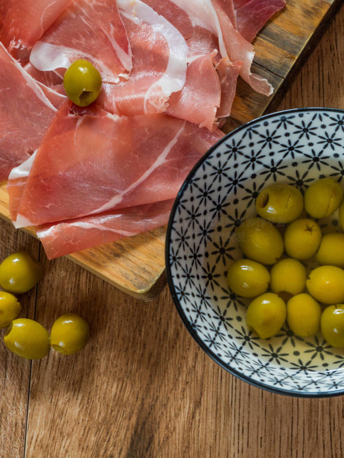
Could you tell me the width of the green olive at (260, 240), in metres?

0.020 m.

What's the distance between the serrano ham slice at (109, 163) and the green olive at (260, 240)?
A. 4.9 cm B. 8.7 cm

B

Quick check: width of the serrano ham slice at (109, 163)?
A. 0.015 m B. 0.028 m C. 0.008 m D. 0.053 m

D

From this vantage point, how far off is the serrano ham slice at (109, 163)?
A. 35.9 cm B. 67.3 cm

A

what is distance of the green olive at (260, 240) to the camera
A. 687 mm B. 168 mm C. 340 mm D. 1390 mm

C

